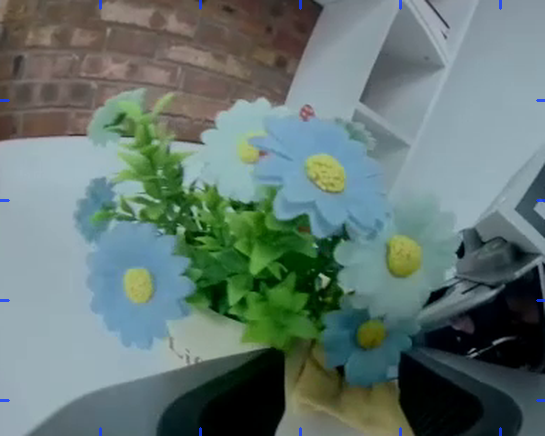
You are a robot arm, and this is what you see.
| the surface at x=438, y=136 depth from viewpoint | 0.45 m |
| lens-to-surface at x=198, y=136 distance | 0.57 m |
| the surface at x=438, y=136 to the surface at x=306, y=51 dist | 0.41 m |
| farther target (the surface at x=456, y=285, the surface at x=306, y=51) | the surface at x=306, y=51 |
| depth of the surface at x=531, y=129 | 0.26 m |
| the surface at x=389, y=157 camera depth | 0.55 m |
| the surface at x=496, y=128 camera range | 0.32 m |
